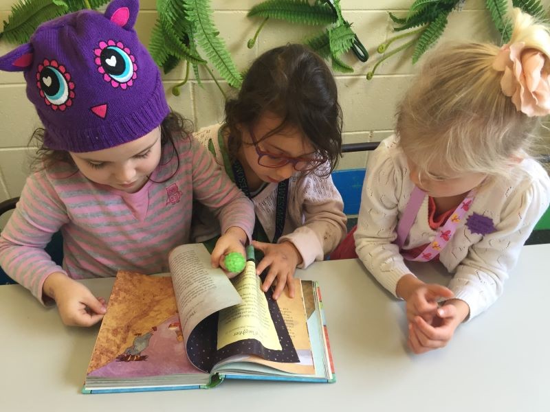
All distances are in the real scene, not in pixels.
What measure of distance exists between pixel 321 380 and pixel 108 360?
33 centimetres

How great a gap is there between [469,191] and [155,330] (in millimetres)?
650

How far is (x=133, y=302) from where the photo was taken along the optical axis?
2.39 feet

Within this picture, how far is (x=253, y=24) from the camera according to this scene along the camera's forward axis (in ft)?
4.30

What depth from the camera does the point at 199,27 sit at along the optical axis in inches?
46.9

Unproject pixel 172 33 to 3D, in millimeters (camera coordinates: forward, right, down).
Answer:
(1188, -305, -514)

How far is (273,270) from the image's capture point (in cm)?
79

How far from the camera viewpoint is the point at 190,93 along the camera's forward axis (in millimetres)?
1411

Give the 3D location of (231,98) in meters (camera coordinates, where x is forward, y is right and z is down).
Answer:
(1.05, -0.11, -0.28)

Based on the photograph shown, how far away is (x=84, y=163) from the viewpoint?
0.72 meters

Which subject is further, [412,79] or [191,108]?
[191,108]

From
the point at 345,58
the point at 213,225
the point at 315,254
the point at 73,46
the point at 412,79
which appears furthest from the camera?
the point at 345,58

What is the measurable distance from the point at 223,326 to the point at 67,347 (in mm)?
265

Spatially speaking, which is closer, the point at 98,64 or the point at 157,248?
the point at 98,64

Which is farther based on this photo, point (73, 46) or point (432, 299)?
point (432, 299)

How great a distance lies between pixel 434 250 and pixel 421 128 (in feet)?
1.04

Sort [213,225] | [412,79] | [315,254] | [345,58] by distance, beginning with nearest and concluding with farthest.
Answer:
[412,79] → [315,254] → [213,225] → [345,58]

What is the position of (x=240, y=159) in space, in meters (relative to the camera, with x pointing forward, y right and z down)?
(1.00, -0.09, -0.12)

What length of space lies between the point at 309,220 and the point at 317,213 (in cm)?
3

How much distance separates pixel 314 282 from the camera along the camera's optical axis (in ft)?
2.66

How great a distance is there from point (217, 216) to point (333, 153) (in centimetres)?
34

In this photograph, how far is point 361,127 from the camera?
1635 mm

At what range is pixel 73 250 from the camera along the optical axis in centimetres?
95
